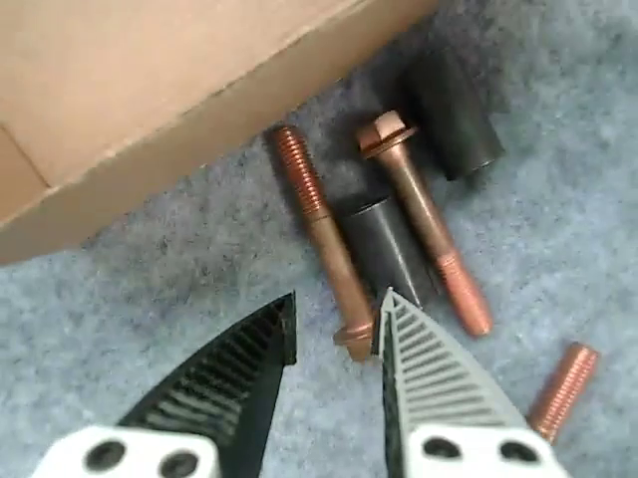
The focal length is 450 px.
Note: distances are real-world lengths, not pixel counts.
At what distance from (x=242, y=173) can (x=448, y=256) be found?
6.6cm

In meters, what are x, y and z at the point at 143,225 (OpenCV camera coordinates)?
(-0.056, -0.004, 0.143)

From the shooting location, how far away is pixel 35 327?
15.0 centimetres

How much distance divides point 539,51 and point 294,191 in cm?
8.0

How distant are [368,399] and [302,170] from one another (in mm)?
76

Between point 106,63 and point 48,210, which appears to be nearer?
point 48,210

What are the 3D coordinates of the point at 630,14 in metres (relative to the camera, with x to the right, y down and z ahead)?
(0.086, -0.062, 0.123)

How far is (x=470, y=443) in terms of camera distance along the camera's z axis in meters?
0.075

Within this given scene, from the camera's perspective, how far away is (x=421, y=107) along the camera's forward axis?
4.80 inches

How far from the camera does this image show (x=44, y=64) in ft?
0.449

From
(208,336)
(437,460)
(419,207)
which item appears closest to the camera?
(437,460)

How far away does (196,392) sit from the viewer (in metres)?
0.090

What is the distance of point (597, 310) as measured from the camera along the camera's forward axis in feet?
0.447

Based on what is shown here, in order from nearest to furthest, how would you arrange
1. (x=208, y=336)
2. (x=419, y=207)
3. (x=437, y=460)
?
(x=437, y=460) → (x=419, y=207) → (x=208, y=336)

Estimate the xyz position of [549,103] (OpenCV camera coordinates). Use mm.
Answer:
(65, -39, 128)

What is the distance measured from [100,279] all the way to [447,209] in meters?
0.112

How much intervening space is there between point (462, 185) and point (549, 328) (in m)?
0.052

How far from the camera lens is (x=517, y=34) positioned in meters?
0.126

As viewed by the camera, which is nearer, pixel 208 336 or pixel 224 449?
pixel 224 449

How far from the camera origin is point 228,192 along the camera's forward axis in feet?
0.458

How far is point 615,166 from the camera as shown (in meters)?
0.130

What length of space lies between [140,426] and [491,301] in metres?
0.103

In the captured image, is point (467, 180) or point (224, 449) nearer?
point (224, 449)
